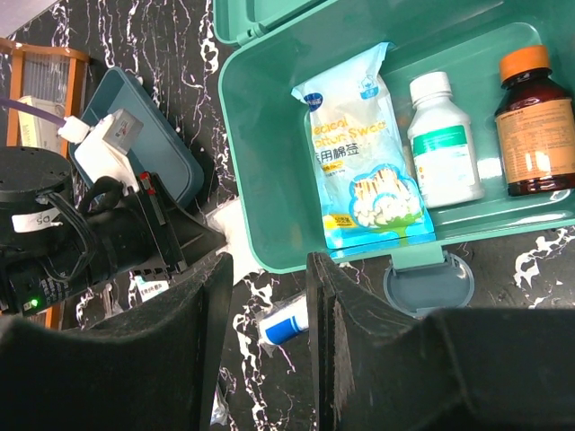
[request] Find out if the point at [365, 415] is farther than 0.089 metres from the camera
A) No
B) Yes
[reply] A) No
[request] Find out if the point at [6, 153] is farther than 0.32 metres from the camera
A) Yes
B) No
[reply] B) No
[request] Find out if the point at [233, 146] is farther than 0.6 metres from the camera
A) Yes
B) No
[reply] B) No
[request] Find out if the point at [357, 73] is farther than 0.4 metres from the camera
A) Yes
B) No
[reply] B) No
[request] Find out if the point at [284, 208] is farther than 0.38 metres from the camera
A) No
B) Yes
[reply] A) No
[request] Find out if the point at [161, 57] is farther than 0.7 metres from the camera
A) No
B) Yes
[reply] A) No
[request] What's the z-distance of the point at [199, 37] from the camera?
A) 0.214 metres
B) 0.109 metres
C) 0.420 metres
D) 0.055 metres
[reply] C) 0.420 metres
